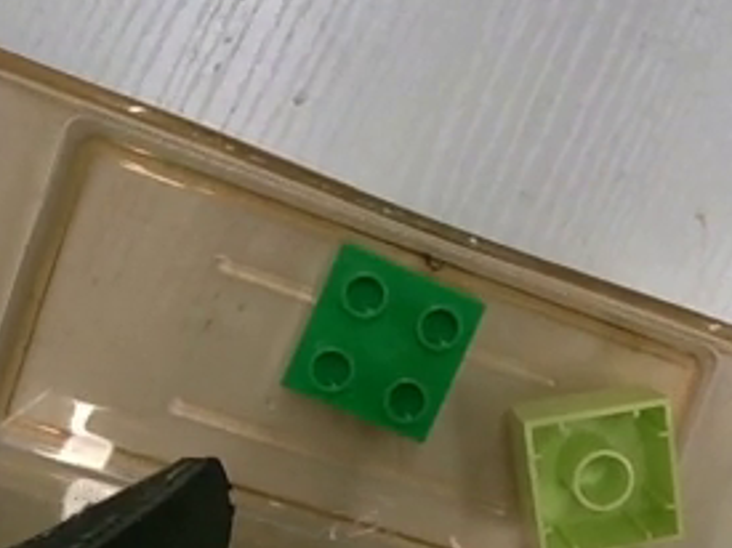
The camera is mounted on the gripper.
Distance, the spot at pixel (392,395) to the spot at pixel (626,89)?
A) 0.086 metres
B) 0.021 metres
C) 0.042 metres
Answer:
A
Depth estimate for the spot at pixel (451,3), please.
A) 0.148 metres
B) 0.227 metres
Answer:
B
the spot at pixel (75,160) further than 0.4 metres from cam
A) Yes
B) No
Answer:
B
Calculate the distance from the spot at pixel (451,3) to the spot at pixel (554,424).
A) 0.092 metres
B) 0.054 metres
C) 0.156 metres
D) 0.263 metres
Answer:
A
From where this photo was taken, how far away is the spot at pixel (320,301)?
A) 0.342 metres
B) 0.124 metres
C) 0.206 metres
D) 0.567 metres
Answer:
C
